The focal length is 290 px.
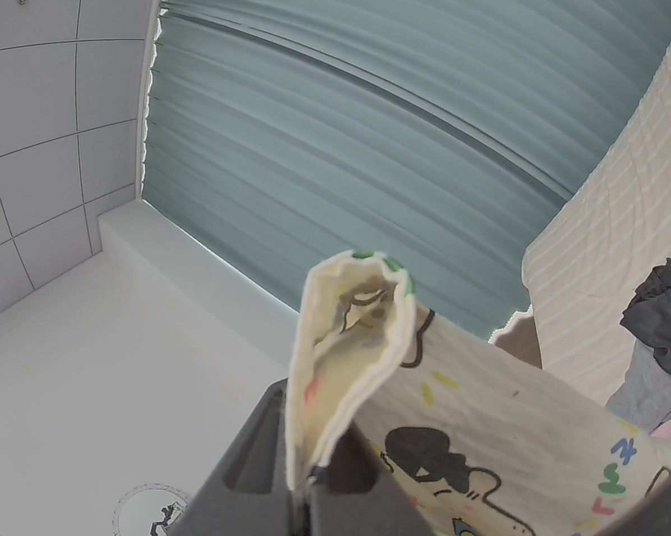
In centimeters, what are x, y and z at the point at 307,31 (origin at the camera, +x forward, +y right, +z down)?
(112.4, -10.3, -113.9)

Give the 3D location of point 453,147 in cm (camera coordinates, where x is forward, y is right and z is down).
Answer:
(124.9, 56.2, -54.0)

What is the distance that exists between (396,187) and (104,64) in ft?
6.386

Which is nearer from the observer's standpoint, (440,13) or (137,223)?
(440,13)

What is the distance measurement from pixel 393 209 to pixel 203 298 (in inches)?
55.45

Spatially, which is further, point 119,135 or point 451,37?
point 119,135

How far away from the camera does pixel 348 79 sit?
3.989 feet

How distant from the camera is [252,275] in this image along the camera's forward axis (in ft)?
7.122

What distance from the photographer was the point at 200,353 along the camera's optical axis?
6.529 feet

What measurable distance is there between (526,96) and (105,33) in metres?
2.286

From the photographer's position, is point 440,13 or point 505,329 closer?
point 440,13

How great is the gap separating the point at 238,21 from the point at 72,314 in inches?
92.49

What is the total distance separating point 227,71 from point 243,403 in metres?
2.169

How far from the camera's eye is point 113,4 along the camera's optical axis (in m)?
0.942

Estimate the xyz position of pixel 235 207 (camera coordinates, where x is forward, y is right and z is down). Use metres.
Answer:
(1.885, -0.681, -0.408)

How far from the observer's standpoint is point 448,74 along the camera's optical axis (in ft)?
3.514

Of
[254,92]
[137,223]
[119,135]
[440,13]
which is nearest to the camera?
[440,13]

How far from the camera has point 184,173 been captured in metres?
1.881

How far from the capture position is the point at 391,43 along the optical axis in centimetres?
106.6

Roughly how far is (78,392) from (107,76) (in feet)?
6.956

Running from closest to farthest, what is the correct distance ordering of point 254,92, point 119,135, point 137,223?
1. point 254,92
2. point 119,135
3. point 137,223

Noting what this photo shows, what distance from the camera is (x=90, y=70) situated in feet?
3.639

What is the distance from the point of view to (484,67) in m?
1.009
